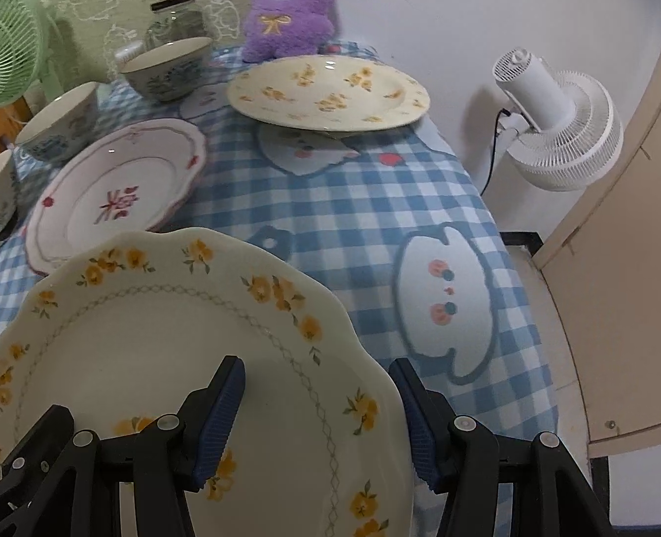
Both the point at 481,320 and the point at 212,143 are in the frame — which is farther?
the point at 212,143

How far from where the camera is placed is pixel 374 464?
0.083 meters

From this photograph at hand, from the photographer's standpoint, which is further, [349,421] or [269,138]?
[269,138]

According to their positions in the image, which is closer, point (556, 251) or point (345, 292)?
point (345, 292)

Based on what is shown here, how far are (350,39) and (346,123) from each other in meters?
0.386

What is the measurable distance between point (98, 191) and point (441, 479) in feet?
1.026

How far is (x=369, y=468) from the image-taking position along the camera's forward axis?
84mm

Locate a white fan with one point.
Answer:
(560,125)

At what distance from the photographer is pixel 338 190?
22.4 cm

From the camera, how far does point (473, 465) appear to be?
2.22 inches

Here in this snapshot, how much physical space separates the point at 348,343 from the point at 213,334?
6.3cm

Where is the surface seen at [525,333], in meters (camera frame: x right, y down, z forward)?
(0.130, 0.041, 0.169)

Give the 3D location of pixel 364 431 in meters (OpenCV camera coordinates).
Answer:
(0.012, 0.055, 0.092)

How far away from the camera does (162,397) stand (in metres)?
0.115

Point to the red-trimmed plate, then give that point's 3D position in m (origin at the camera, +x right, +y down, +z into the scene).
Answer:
(120,194), at (-0.180, -0.067, 0.211)

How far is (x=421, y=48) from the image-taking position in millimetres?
468

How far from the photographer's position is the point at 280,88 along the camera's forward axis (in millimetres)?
301

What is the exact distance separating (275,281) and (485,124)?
76.1 cm

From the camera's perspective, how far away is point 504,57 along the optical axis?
39.1 centimetres
